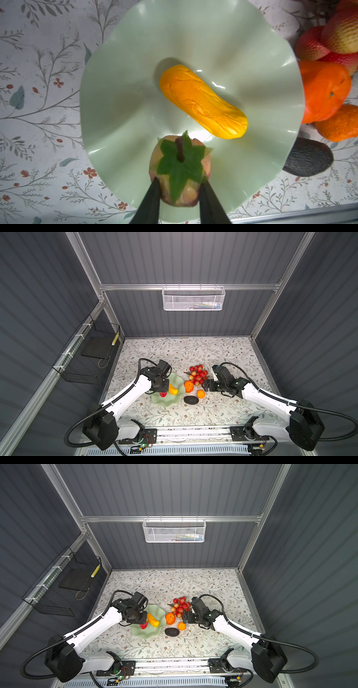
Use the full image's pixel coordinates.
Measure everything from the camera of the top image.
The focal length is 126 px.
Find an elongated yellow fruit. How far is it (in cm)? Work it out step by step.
Position in the image: (203, 102)
Edges: (164, 72), (242, 135)
Apparent size = √((242 - 164)² + (135 - 72)²) = 100 px
True size ≈ 11.6 cm
Distance = focal length × true size / apparent size = 126 × 11.6 / 100 = 14.6 cm
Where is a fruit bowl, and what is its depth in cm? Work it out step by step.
Position in the image: (116, 97)
Edges: (80, 106), (303, 106)
Apparent size = 303 - 80 = 223 px
True size ≈ 21.8 cm
Distance = focal length × true size / apparent size = 126 × 21.8 / 223 = 12.3 cm
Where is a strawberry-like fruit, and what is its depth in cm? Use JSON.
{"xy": [180, 165], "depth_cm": 8.6}
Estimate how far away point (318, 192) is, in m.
0.24
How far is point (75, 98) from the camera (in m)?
0.17
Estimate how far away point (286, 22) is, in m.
0.17
